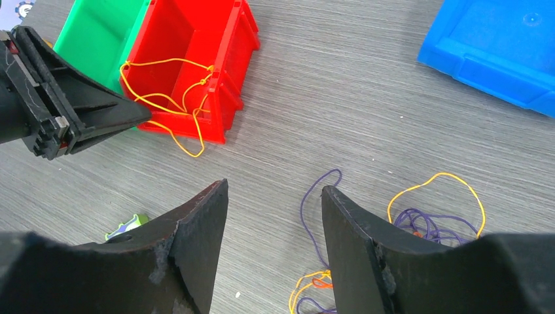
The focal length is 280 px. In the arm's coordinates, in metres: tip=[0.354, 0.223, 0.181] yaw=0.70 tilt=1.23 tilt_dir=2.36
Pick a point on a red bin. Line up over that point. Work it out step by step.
Red bin: pixel (203, 32)
Where the gripper would land: (312, 224)
Offset right in the picture ≈ -0.145 m
Offset up in the picture ≈ 0.271 m
Picture right, in the arm's axes = (cos(yaw), sin(yaw)) = (cos(0.70), sin(0.70)) = (0.765, 0.644)
Picture up, in the arm's axes = (-sin(yaw), cos(yaw)) = (-0.644, 0.765)
Move = offset right · picture right + offset up · picture up = -0.145 · (0.765, 0.644) + 0.271 · (-0.644, 0.765) = (-0.285, 0.114) m
Goal = tip + move = (0.354, 0.223) + (-0.285, 0.114) = (0.069, 0.337) m
Length of the move = √((-0.285)² + 0.114²) = 0.307 m
Lined up before the move (within 0.02 m)? 0.307 ≥ 0.02, so no
